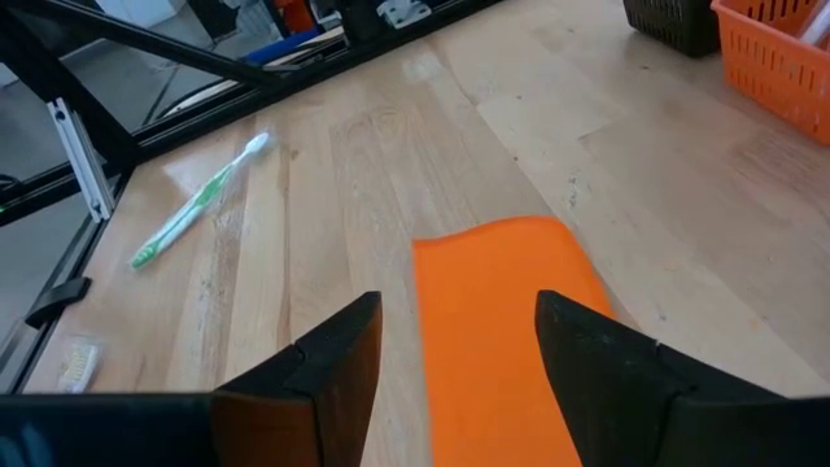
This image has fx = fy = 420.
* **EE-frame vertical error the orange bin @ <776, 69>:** 6.1 cm up
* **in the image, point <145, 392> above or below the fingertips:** below
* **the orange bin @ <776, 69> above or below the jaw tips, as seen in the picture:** above
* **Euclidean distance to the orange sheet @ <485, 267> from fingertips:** 14.6 cm
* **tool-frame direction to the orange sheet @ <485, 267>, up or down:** down
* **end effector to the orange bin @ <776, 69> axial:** 15.9 cm
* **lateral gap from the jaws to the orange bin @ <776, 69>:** 19.3 cm right
